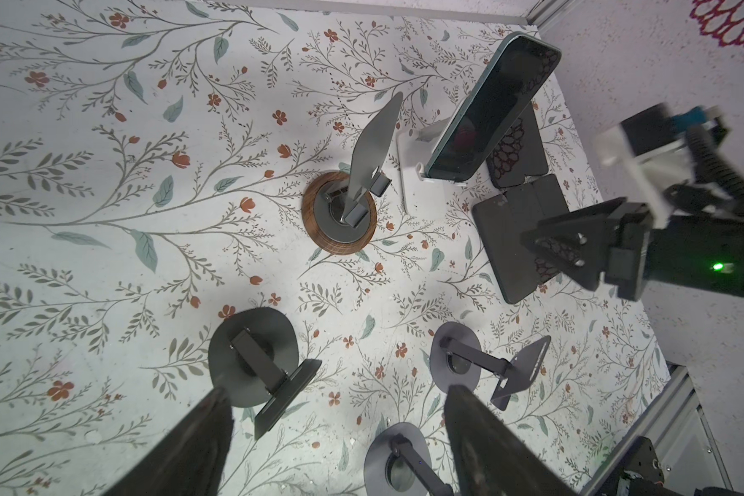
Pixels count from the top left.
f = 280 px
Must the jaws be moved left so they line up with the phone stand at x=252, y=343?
Yes.
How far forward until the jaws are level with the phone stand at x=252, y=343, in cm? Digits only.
12.6
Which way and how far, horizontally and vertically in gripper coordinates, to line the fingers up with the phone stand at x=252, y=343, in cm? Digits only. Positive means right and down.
[-7.7, 10.1]
